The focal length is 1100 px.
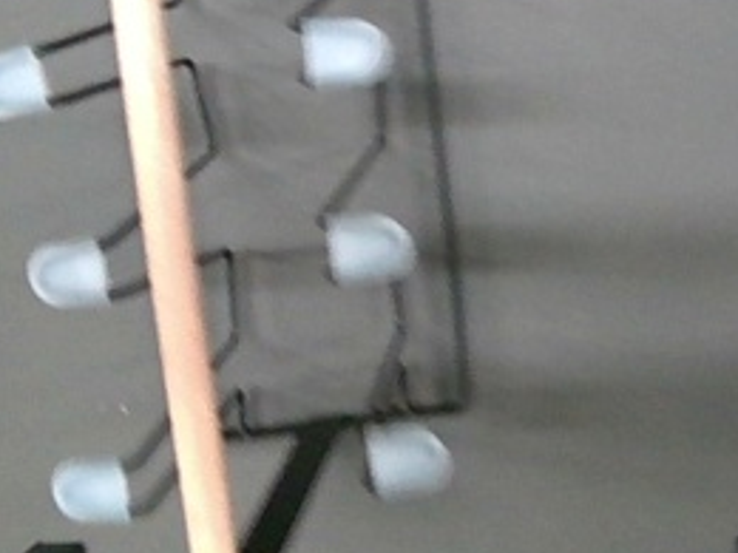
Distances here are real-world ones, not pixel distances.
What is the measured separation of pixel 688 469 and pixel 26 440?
1.036 feet

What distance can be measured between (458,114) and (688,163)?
0.344 ft

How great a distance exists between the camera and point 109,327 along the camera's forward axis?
1.750 feet

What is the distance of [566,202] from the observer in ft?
1.60

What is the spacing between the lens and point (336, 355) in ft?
1.71

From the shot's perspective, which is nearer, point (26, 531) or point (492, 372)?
point (492, 372)

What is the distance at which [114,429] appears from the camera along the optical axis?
54.6cm

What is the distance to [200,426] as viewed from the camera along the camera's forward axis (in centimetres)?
34.8

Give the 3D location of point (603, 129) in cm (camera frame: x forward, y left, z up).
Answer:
(47.9, -10.4, 6.6)

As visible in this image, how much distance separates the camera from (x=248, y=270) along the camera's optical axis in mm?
517

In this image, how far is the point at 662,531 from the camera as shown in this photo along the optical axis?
52.1cm

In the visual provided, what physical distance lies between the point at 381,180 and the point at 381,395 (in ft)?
0.34

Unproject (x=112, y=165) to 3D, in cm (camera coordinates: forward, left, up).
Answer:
(51.4, 11.6, 5.1)

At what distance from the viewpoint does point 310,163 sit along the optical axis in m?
0.50

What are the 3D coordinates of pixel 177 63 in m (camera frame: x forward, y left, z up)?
(0.496, 0.084, 0.095)

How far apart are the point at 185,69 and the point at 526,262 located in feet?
0.58

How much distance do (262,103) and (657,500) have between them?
0.26m

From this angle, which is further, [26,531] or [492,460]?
[26,531]

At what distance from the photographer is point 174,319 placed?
0.34 m
